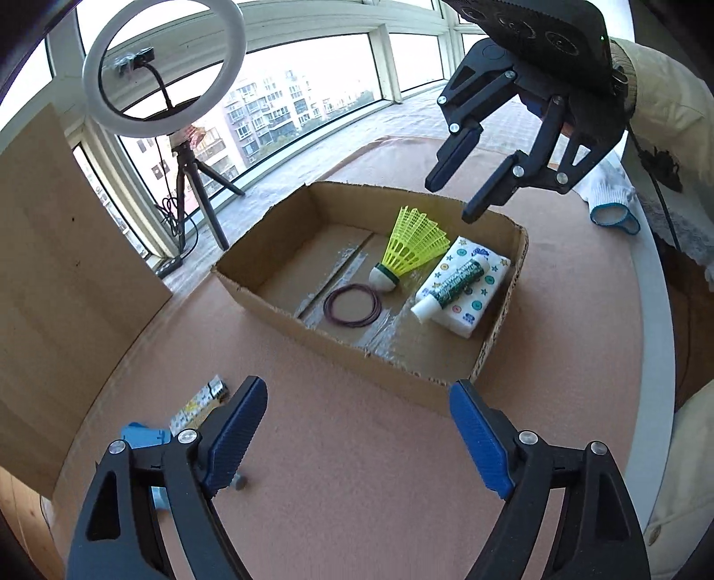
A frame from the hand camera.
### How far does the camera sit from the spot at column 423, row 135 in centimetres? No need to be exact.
53 cm

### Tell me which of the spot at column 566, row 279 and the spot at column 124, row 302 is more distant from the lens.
The spot at column 124, row 302

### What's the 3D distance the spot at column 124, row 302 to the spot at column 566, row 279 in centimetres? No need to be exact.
56 cm

